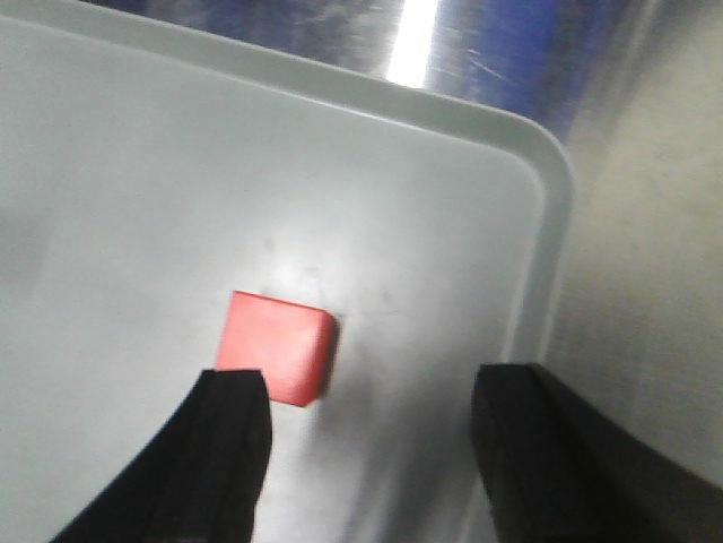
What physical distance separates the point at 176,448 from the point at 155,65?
0.214 meters

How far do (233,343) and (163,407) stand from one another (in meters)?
0.068

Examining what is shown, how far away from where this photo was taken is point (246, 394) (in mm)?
103

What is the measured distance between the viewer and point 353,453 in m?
0.228

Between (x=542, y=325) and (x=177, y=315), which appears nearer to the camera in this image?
(x=542, y=325)

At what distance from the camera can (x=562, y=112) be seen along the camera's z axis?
0.245m

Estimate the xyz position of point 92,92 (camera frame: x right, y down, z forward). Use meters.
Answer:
(-0.123, -0.073, 0.258)

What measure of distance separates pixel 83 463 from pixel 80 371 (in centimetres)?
3.8

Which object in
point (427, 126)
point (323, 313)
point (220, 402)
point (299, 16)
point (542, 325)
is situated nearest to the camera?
point (220, 402)

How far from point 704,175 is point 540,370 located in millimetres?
177

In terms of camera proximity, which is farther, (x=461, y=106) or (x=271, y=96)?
(x=271, y=96)

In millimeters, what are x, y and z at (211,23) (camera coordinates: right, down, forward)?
(-70, -107, 263)

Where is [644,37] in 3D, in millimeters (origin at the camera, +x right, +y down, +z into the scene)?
(125, -95, 250)

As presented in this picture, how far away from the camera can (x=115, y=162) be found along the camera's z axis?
0.831 ft

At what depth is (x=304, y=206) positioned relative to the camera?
0.242m

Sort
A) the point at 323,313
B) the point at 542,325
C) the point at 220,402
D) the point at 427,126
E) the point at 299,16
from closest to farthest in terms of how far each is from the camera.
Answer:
the point at 220,402 → the point at 323,313 → the point at 542,325 → the point at 427,126 → the point at 299,16

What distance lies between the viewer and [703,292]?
0.748 feet

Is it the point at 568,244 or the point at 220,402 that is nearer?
the point at 220,402

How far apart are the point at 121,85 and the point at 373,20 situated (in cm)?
11.9

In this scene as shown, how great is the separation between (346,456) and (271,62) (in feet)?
0.553

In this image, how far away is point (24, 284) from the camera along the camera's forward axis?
251 mm

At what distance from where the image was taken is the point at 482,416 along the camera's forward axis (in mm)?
104

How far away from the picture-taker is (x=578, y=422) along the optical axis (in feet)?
0.290
